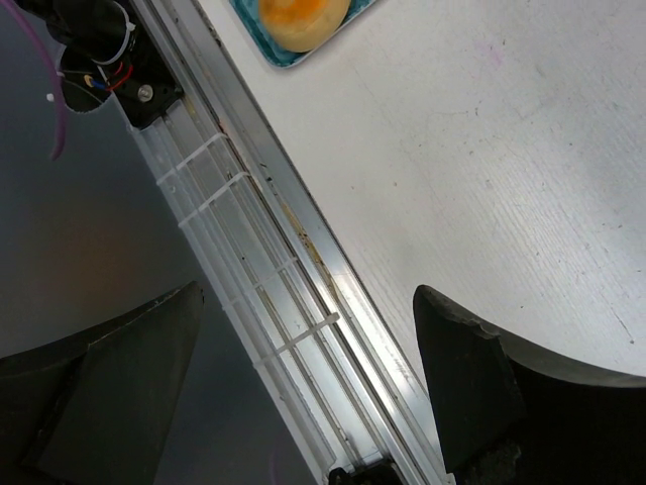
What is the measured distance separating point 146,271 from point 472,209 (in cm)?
34.0

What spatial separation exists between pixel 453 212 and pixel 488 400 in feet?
0.863

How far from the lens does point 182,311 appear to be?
129 mm

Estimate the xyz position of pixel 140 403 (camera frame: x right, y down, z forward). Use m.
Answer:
(-0.047, 0.040, 0.101)

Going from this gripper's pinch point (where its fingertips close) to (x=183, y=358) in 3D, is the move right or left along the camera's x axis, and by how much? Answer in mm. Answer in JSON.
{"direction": "left", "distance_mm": 40}

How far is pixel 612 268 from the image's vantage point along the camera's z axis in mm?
292

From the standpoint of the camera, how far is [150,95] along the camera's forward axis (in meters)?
0.418

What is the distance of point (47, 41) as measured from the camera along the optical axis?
0.474 m

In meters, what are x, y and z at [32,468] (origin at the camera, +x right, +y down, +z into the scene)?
(-0.050, 0.038, 0.068)

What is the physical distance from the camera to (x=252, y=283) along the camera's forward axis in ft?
1.291

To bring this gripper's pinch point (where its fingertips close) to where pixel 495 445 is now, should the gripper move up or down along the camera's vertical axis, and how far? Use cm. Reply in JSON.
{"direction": "down", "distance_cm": 2.4}

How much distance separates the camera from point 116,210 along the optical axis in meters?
0.446

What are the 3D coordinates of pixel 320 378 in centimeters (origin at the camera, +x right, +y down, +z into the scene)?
(-0.3, 12.2, 37.2)

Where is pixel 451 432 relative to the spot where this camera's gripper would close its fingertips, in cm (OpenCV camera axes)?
(4.1, 3.4, -4.2)

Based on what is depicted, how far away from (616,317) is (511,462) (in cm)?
28.5

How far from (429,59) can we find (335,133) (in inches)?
3.96

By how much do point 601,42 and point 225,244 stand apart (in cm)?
35.9

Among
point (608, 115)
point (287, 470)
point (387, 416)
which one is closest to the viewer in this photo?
point (608, 115)

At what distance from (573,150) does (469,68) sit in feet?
0.342

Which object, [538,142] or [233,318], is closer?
[538,142]

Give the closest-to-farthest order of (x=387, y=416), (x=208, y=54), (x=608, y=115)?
(x=608, y=115), (x=387, y=416), (x=208, y=54)

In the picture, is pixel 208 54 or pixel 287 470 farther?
pixel 208 54

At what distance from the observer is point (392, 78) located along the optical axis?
34.3 cm

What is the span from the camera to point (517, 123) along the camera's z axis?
0.312 m

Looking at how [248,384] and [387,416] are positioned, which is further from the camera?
[248,384]

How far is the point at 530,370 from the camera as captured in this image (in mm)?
72

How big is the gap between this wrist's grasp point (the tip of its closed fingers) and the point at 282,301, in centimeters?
24.0
